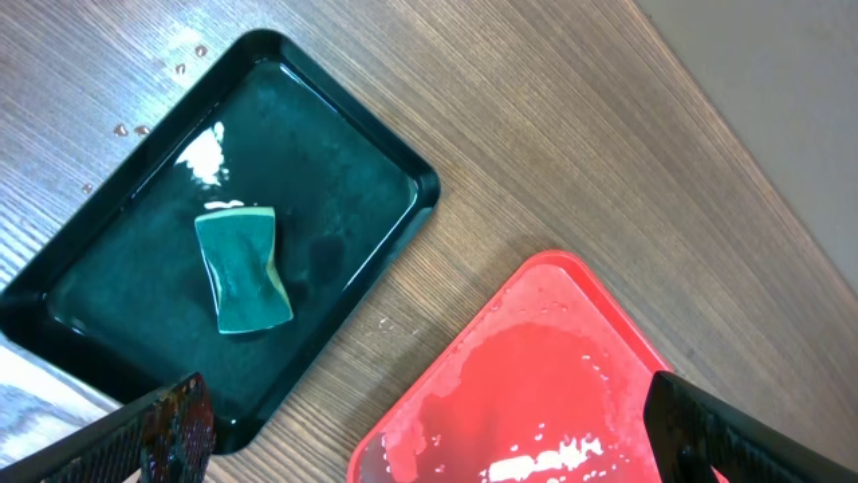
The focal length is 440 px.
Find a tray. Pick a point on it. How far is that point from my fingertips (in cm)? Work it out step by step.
Where the fingertips would meet: pixel (425, 397), depth ~ 9.5 cm
Tray: pixel (266, 141), depth ~ 34.6 cm
Ahead = object depth - fingertip depth = 34.6 - 9.5 = 25.1 cm
Right of the fingertips ~ -13.0 cm
Down from the fingertips ~ -11.4 cm
Straight-line distance = sqrt(ahead**2 + right**2 + down**2) = sqrt(25.1**2 + (-13.0)**2 + (-11.4)**2) = 30.5 cm
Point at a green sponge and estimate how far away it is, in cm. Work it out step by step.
Pixel: (233, 230)
Edge pixels: (232, 208), (255, 329)
Span in the image = sqrt((255 - 232)**2 + (329 - 208)**2) = 123 px
True span ~ 9.1 cm
Depth = focal length * true span / span in the image = 440 * 9.1 / 123 = 32.6 cm
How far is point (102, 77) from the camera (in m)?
0.314
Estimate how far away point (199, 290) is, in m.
0.335
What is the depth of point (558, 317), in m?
0.429
